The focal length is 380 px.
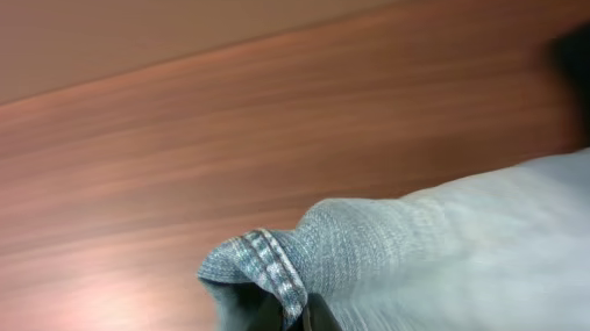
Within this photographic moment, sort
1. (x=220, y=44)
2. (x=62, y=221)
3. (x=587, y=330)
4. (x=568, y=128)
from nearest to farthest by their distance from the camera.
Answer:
(x=587, y=330), (x=568, y=128), (x=62, y=221), (x=220, y=44)

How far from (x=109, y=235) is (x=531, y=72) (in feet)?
1.55

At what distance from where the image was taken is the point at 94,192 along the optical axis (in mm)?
426

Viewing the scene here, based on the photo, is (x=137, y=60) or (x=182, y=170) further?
(x=137, y=60)

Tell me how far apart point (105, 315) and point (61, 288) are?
6.3 centimetres

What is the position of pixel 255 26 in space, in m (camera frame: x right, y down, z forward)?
(-0.047, -0.166, 0.451)

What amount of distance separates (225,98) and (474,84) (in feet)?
0.90

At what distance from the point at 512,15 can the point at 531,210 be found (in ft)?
0.78

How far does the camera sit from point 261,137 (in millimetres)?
416

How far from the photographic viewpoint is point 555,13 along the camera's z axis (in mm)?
414

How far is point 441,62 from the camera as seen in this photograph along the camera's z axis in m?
0.41

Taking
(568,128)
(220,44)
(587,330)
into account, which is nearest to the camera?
(587,330)

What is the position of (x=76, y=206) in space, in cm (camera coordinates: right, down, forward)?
(-24.8, 4.6, 42.2)

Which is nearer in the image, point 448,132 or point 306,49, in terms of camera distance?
point 448,132

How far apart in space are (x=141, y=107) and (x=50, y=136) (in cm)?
12.7

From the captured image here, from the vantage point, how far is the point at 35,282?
0.39m

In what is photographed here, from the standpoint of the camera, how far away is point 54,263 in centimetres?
39.5

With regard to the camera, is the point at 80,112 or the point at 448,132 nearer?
the point at 448,132

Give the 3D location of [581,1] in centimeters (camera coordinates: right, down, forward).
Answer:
(31.4, -18.0, 41.5)

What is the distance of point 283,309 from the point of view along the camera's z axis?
85mm

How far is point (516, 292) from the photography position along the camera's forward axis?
291 mm

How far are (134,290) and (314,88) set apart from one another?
11.21 inches

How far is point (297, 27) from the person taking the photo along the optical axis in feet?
1.51
